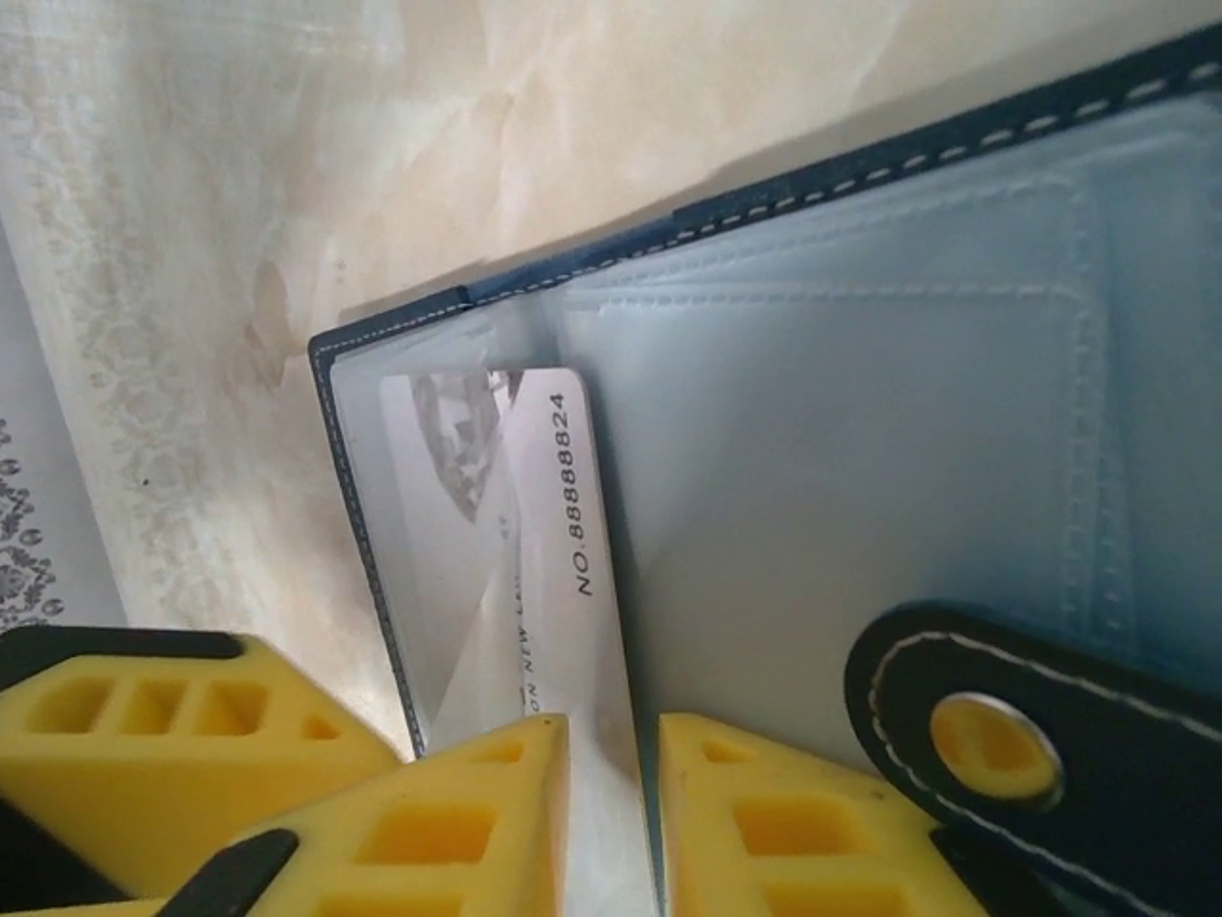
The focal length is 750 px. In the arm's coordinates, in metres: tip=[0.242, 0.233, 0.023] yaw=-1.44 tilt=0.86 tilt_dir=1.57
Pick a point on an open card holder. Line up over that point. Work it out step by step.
Open card holder: pixel (802, 440)
Where the gripper would land: (648, 730)
Offset right in the picture ≈ 0.017 m
Offset up in the picture ≈ 0.042 m
Picture right, in the arm's axes = (cos(yaw), sin(yaw)) = (cos(-1.44), sin(-1.44)) = (0.130, -0.991)
Picture up, in the arm's axes = (-sin(yaw), cos(yaw)) = (0.991, 0.130)
Move = offset right × picture right + offset up × picture up = 0.017 × (0.130, -0.991) + 0.042 × (0.991, 0.130) = (0.044, -0.011) m
Target = tip + move = (0.242, 0.233) + (0.044, -0.011) = (0.286, 0.222) m
Length of the move = √(0.044² + (-0.011)²) = 0.045 m
Lined up already (within 0.02 m)? 0.045 ≥ 0.02, so no
